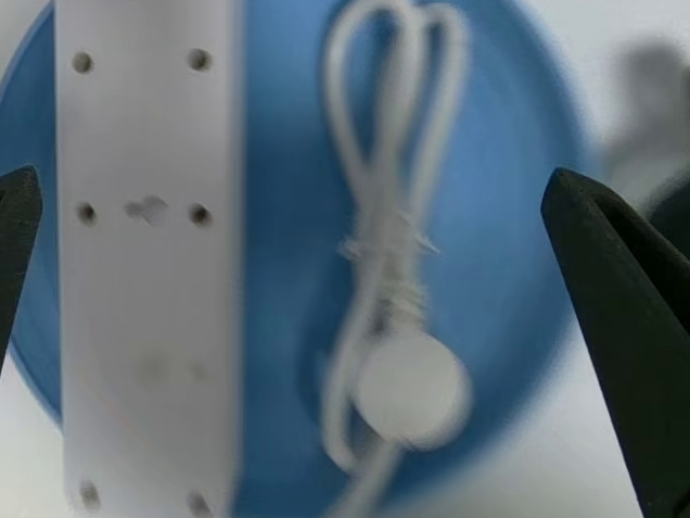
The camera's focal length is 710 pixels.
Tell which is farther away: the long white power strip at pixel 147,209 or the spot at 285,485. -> the spot at 285,485
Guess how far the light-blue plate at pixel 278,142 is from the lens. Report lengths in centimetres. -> around 25.0 centimetres
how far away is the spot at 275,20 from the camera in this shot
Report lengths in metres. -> around 0.245 metres
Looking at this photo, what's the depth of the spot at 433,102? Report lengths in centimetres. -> around 24.3 centimetres
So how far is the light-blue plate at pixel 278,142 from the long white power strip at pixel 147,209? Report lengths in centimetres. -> around 6.6 centimetres
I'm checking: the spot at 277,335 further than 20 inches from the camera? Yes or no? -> no
